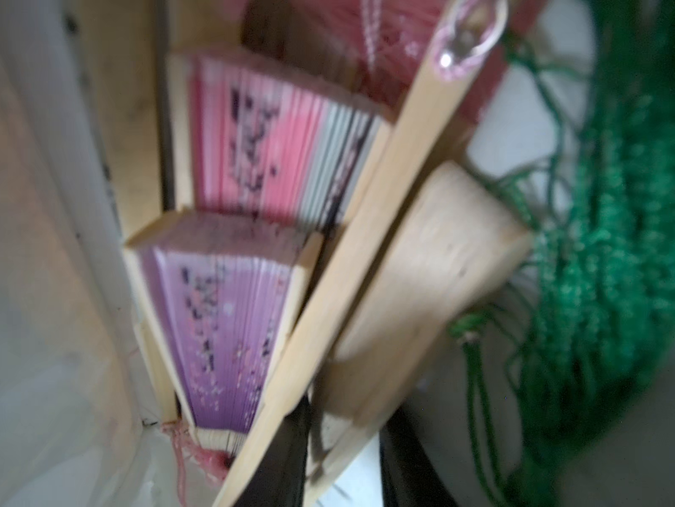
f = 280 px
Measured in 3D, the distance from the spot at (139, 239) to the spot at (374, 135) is 5.9 centimetres.
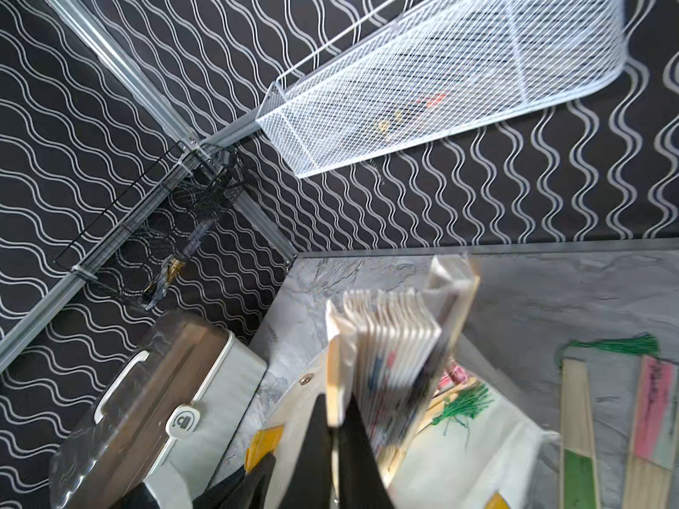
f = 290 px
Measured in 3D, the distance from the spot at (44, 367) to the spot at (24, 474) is 16.8 centimetres.
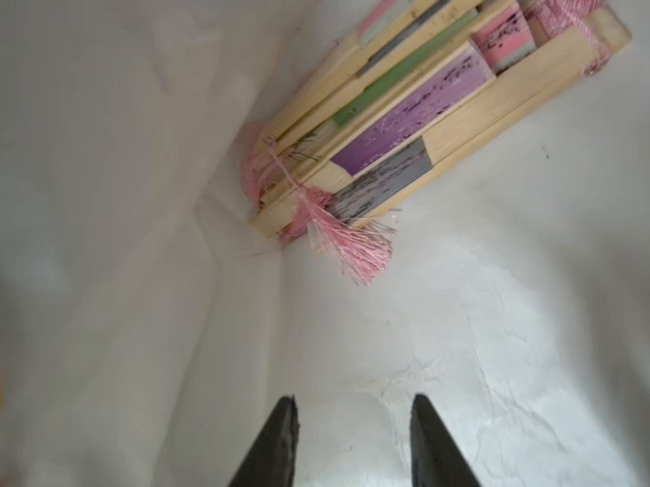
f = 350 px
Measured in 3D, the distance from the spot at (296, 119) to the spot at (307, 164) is 3.1 centimetres.
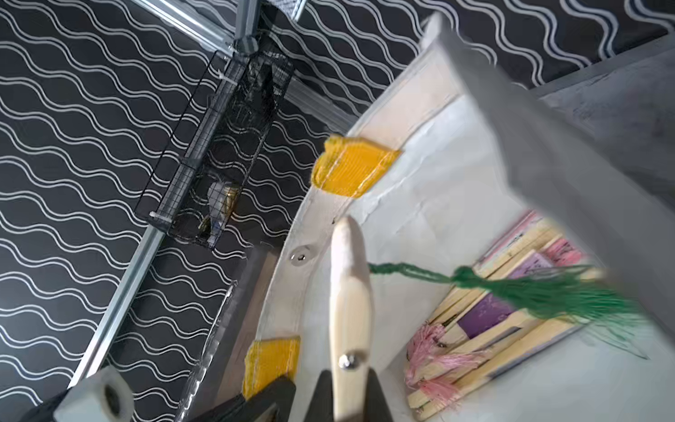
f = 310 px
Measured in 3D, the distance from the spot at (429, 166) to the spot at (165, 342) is 66.2 centimetres.
